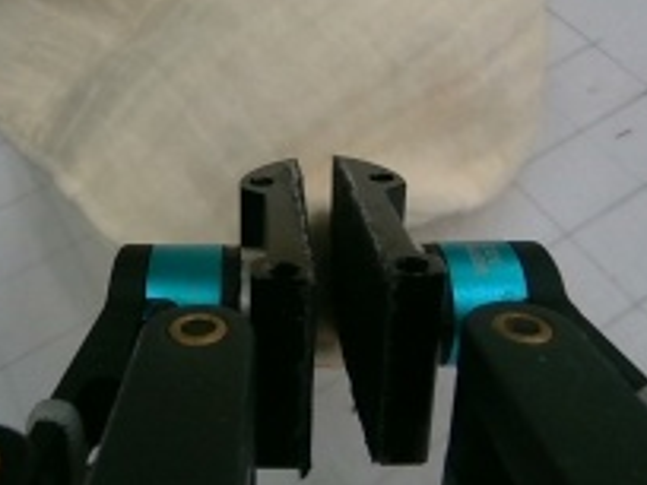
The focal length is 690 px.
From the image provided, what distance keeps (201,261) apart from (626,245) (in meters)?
0.11

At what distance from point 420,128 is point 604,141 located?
4.4 cm

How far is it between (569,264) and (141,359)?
11.4cm

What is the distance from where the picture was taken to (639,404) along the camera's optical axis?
0.205 ft

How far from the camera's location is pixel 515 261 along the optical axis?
87 millimetres

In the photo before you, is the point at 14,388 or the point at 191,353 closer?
the point at 191,353

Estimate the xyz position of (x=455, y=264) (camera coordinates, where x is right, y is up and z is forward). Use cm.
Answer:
(1.6, -0.3, 8.7)

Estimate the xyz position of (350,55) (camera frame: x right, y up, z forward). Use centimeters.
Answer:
(0.6, 4.5, 16.6)

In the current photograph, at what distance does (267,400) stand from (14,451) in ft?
0.11

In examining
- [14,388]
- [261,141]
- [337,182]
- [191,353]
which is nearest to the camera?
[191,353]

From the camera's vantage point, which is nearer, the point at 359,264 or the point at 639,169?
the point at 359,264

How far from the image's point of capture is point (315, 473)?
0.429ft

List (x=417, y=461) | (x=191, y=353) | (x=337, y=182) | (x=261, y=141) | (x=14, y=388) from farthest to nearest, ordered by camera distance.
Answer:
(x=261, y=141)
(x=14, y=388)
(x=337, y=182)
(x=417, y=461)
(x=191, y=353)

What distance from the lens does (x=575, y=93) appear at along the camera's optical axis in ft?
0.59

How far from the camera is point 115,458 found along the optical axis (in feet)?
0.17

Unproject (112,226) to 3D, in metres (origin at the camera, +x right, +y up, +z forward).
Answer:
(-0.049, 0.004, 0.155)

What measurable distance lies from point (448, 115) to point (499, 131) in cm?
1.3

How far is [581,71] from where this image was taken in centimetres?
18.3

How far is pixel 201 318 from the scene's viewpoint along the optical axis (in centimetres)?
7.1

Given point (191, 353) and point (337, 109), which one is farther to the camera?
point (337, 109)

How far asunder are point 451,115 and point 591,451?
12.2 centimetres

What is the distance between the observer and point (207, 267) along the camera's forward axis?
0.09m

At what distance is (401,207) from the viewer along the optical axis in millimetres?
104
